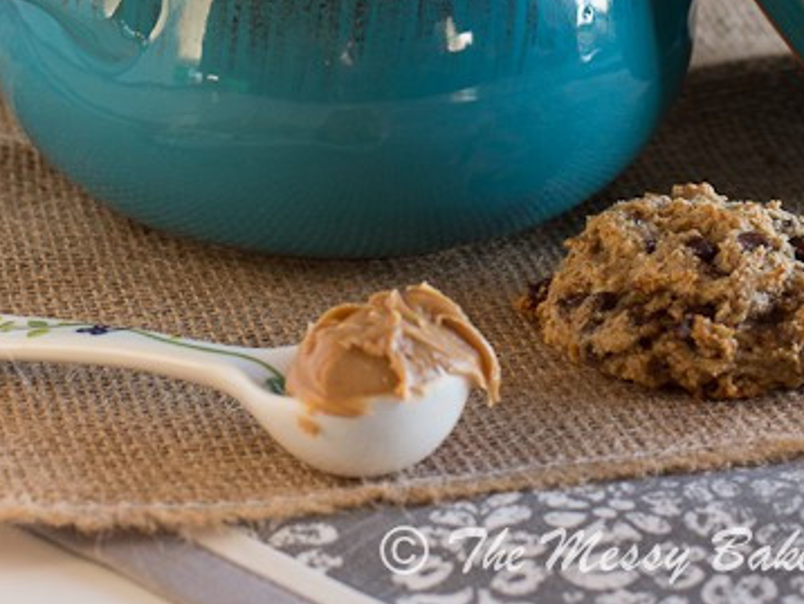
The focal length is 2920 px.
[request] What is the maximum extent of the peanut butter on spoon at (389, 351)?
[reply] 3.5 centimetres.
